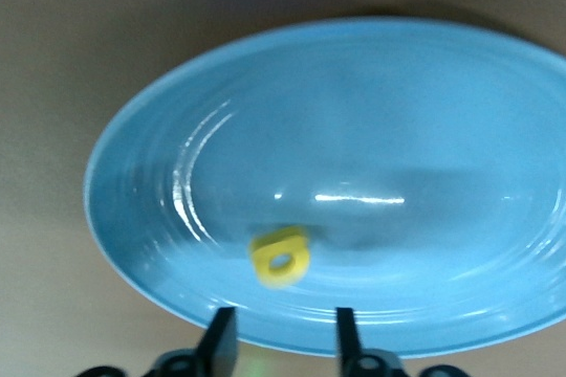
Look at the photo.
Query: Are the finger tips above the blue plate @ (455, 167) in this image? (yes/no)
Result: No
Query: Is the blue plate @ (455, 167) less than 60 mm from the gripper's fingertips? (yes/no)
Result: No
